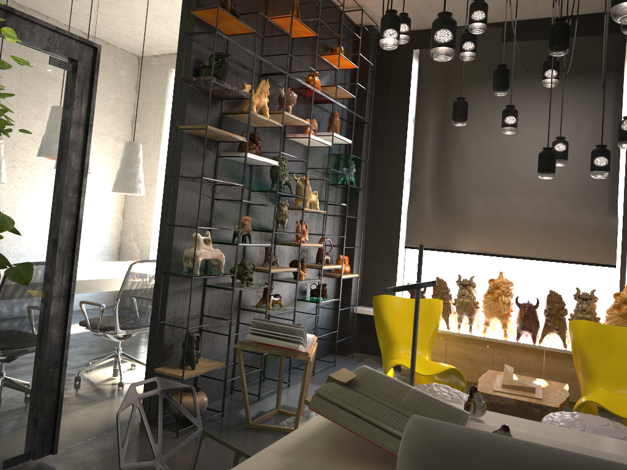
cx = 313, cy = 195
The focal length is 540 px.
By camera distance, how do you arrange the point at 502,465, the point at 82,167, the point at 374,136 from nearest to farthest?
the point at 502,465
the point at 82,167
the point at 374,136

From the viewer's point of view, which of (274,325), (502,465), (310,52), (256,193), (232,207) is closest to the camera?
(502,465)

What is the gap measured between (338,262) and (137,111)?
314 cm

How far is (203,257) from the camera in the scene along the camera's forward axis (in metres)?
3.80

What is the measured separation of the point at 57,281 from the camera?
10.1 ft

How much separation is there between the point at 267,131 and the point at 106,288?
2.07 metres

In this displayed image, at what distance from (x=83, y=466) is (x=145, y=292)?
1083 millimetres

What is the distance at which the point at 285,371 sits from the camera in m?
5.35

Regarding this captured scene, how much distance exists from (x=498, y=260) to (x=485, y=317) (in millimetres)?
1052

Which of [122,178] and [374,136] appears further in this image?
[374,136]

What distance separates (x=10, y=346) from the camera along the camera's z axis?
2869mm

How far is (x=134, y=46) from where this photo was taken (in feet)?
11.5

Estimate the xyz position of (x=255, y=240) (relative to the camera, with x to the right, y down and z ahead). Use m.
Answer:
(-0.51, 0.40, 4.77)

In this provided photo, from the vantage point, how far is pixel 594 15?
18.7ft

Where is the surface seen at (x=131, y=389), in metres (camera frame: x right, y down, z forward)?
(-0.66, 0.71, 1.97)

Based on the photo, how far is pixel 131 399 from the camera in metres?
1.94

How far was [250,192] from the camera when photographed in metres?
4.64

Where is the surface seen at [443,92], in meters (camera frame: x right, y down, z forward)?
(1.52, -1.21, 6.34)

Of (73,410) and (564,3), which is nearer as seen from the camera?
(73,410)

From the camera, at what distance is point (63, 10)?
303 centimetres

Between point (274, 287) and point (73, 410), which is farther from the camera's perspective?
point (274, 287)

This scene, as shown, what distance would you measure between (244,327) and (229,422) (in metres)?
0.91

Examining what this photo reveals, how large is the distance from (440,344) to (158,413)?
13.0 ft
